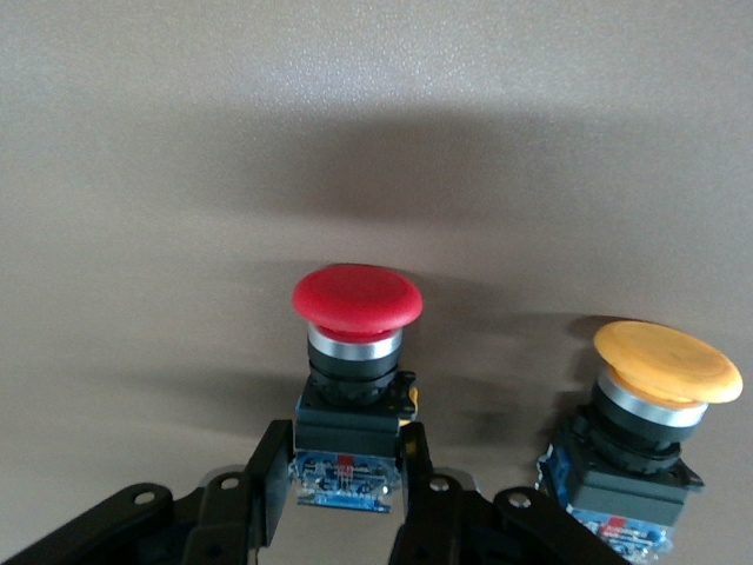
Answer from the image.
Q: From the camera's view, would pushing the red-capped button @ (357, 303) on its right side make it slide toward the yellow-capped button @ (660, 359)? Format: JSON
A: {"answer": "no"}
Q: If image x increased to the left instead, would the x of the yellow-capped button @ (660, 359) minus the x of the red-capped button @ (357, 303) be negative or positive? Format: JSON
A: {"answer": "negative"}
